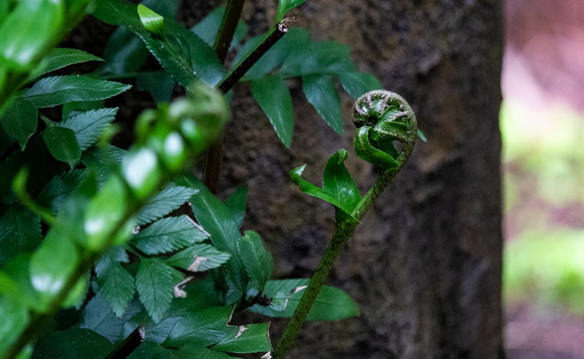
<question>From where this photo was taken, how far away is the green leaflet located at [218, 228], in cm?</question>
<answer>54.6 cm</answer>
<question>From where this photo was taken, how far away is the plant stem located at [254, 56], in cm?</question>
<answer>52.3 cm</answer>
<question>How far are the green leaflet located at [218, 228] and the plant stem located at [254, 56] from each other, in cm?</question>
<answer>11.4 cm</answer>
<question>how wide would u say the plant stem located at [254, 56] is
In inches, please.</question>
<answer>0.3 in</answer>
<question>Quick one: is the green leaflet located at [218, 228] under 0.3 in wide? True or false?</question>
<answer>False</answer>
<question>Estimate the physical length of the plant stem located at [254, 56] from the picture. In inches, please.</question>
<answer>2.4 in</answer>
